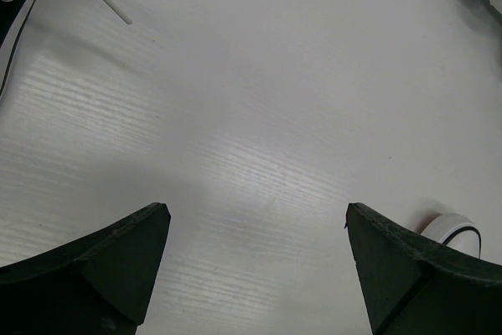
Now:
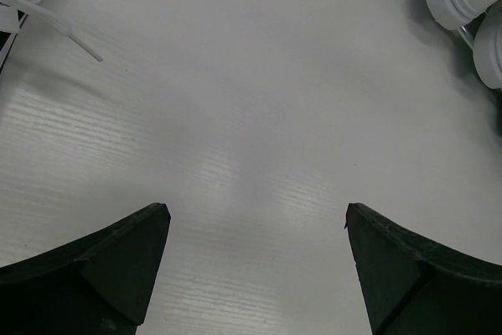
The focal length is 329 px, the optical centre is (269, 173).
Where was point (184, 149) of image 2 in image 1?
[211, 130]
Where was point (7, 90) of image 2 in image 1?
[27, 55]
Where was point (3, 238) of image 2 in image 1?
[18, 216]
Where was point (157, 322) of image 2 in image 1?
[174, 313]
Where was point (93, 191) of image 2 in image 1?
[113, 171]
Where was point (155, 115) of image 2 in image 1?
[182, 92]
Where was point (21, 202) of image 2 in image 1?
[37, 178]
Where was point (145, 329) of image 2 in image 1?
[161, 320]
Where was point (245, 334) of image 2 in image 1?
[265, 331]
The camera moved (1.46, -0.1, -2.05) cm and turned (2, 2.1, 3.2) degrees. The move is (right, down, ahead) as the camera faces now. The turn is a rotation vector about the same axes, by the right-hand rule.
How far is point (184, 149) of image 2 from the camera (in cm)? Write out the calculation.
In image 1: (211, 130)
Lens distortion: small
With the camera's turn undone = (211, 130) rotated by (-2, -2.1, -3.2) degrees = (197, 145)
Disparity in x = 197 - 184 = 13 px
Pixels from centre = 197 - 269 = -72 px
Depth = (focal length * move right - pixels from centre * move ahead) / disparity = (329 * 1.46 - (-72) * (-2.05)) / 13 = (480.34 - 147.6) / 13 = 332.74 / 13 = 25.6 cm
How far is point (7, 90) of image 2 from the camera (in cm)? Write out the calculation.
In image 1: (27, 55)
Lens distortion: small
With the camera's turn undone = (27, 55) rotated by (-2, -2.1, -3.2) degrees = (5, 79)
Disparity in y = 79 - 90 = -11 px
Pixels from centre = 79 - 173 = -94 px
Depth = (focal length * move down - pixels from centre * move ahead) / disparity = (329 * (-0.1) - (-94) * (-2.05)) / (-11) = (-32.9 - 192.7) / (-11) = -225.6 / (-11) = 20.5 cm
